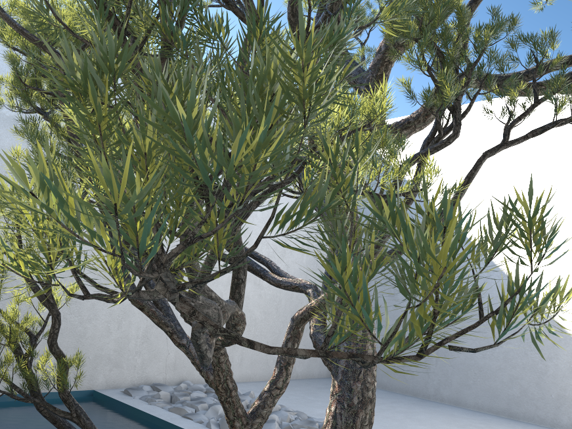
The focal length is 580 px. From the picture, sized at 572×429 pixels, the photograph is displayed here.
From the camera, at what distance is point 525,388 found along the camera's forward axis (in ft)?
15.3

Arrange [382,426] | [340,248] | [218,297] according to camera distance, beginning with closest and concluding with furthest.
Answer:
1. [340,248]
2. [218,297]
3. [382,426]

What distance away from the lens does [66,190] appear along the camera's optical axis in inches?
8.3

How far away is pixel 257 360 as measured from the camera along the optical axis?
5490 millimetres

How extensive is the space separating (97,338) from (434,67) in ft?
11.9

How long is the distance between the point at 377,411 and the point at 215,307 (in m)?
4.03

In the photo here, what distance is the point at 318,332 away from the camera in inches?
79.5

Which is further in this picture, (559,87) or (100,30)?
(559,87)

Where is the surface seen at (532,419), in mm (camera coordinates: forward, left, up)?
(4580, -1976, -1638)

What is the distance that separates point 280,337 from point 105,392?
1.93 metres

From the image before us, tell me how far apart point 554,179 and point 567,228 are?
42 cm

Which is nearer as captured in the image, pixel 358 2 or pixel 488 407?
pixel 358 2

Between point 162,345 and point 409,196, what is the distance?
3.69 metres

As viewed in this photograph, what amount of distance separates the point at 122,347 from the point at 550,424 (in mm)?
3426

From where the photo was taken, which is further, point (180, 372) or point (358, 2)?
point (180, 372)

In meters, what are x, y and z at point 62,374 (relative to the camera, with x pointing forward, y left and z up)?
(1.50, 0.59, -0.42)

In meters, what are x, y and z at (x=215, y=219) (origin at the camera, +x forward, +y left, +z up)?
(0.29, 0.04, 0.00)

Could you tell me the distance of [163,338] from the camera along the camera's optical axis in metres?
4.80

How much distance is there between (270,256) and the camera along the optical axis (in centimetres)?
566

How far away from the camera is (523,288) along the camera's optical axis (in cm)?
32

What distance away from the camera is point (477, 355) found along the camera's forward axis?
5014mm

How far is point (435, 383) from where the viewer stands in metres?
5.26

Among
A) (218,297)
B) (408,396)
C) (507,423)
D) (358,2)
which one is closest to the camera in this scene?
(358,2)
